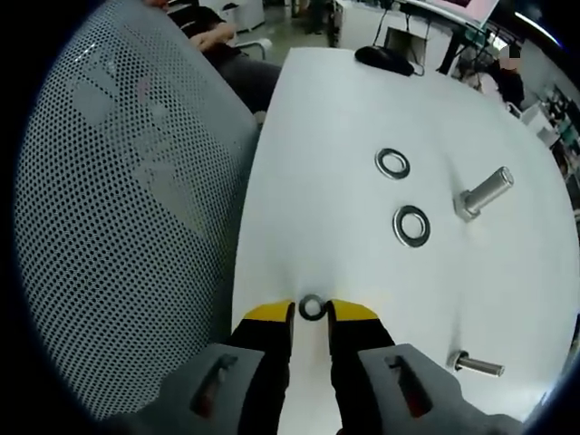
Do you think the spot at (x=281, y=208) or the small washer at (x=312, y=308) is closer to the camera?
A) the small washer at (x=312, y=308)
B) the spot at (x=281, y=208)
A
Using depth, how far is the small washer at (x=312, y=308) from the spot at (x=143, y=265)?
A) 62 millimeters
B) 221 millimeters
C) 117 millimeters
C
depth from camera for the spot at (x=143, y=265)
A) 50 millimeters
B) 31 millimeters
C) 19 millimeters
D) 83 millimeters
D
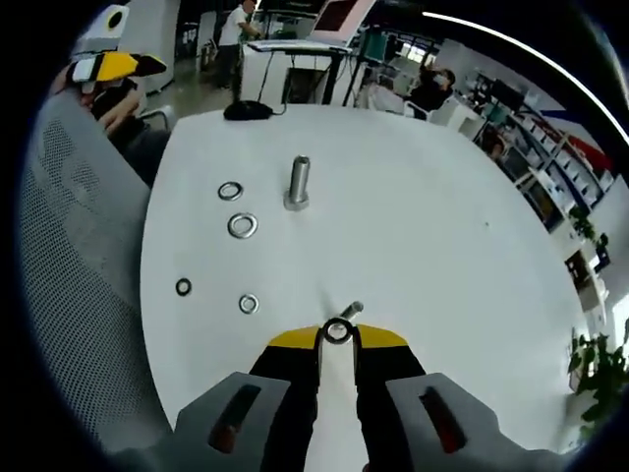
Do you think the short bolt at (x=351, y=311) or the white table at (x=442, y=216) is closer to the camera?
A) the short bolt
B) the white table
A
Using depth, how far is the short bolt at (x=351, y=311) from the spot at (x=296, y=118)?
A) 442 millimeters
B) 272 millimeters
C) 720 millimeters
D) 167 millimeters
A
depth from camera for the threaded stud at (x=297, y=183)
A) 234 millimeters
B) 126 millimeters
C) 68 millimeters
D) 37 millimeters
A
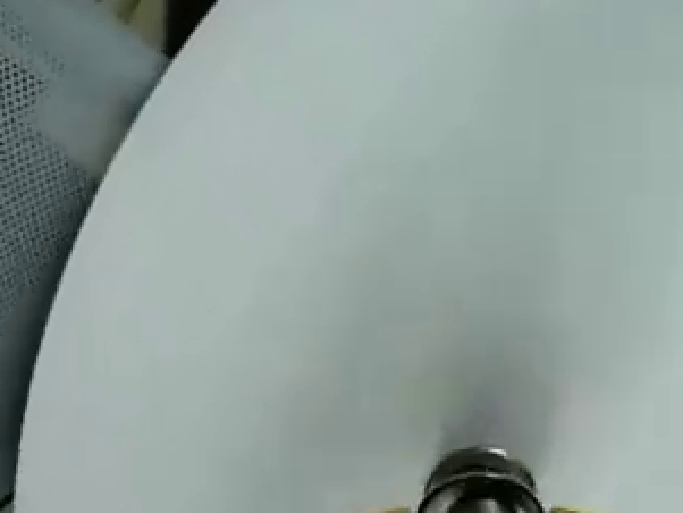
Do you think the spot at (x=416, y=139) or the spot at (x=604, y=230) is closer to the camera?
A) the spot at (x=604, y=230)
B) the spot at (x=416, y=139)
A
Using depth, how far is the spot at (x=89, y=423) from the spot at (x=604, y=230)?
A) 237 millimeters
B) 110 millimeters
A
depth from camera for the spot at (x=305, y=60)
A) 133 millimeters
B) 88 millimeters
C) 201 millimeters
C
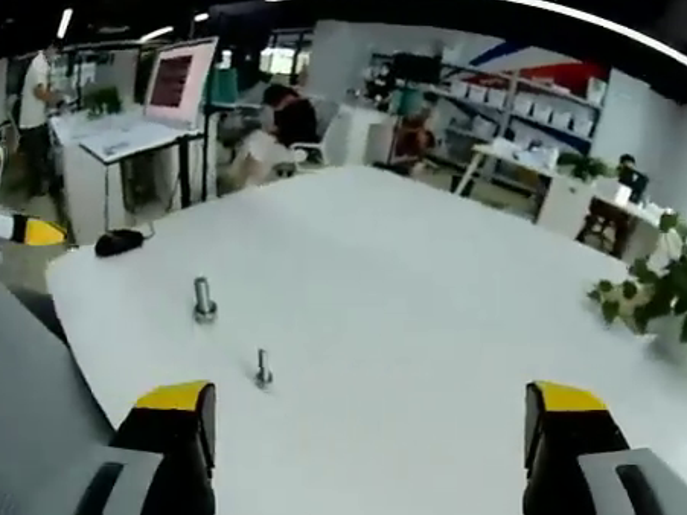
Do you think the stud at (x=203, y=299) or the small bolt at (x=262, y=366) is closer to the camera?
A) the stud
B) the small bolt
B
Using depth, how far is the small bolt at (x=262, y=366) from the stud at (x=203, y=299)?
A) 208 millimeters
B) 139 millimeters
B
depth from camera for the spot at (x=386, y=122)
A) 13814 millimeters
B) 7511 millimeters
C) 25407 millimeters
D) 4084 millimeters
D
